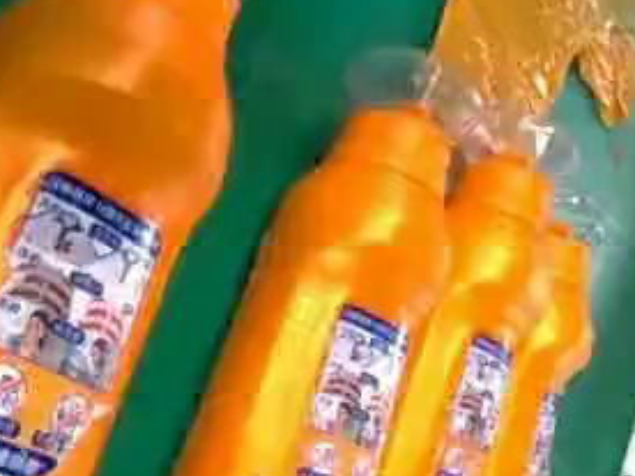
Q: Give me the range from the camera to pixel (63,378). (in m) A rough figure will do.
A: 0.27
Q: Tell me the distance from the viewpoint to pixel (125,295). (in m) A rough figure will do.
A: 0.29
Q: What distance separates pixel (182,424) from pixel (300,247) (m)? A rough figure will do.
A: 0.09
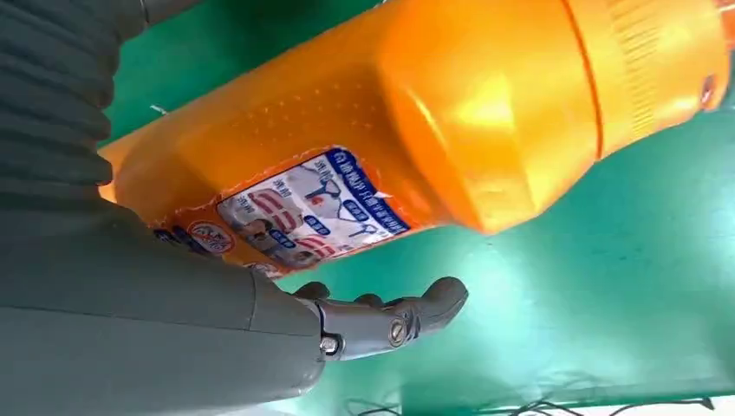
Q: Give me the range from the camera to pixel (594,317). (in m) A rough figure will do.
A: 0.32
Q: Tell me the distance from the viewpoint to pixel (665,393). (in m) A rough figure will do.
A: 0.52
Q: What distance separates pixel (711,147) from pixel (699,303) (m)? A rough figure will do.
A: 0.20
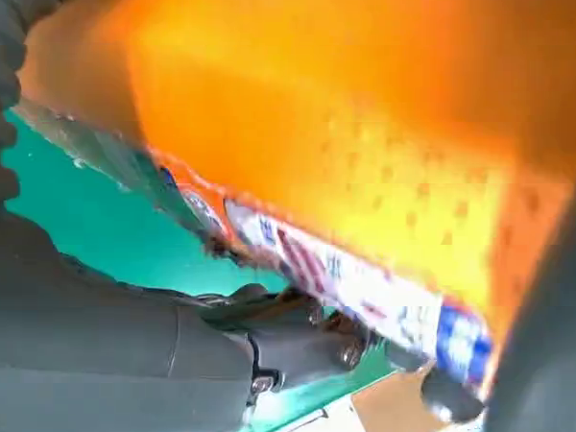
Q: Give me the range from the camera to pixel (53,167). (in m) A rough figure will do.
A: 0.26
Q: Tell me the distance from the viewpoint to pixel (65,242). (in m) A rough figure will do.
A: 0.30
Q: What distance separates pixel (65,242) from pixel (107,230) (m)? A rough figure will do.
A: 0.03
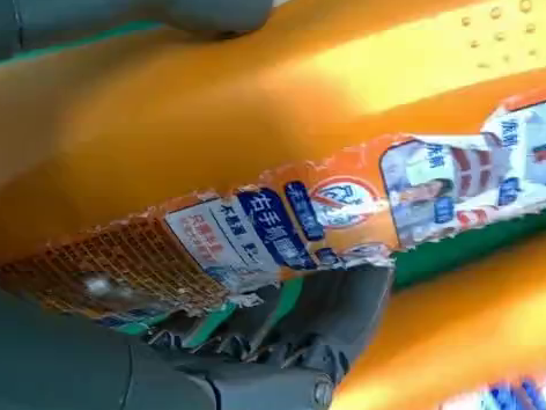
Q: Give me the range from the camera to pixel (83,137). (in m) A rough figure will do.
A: 0.11
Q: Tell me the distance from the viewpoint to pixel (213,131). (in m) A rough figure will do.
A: 0.11
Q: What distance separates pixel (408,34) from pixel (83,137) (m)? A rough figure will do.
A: 0.07
